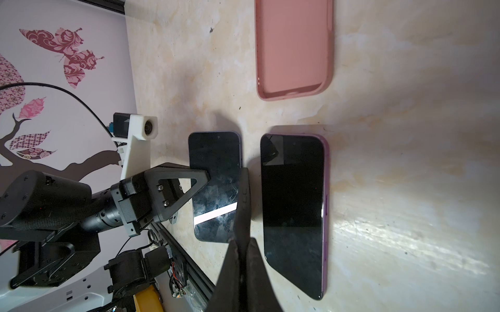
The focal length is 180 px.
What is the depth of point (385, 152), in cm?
11.7
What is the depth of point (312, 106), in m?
0.151
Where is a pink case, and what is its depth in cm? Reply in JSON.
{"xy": [294, 24], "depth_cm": 15.2}
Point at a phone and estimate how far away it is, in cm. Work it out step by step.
Pixel: (294, 155)
Opposite edges: (294, 134), (294, 284)
Size in pixels = 284 − 134 = 150 px
Physical size ≈ 14.4 cm
Depth = focal length × physical size / size in pixels = 180 × 14.4 / 150 = 17.3 cm
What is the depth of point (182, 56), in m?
0.324
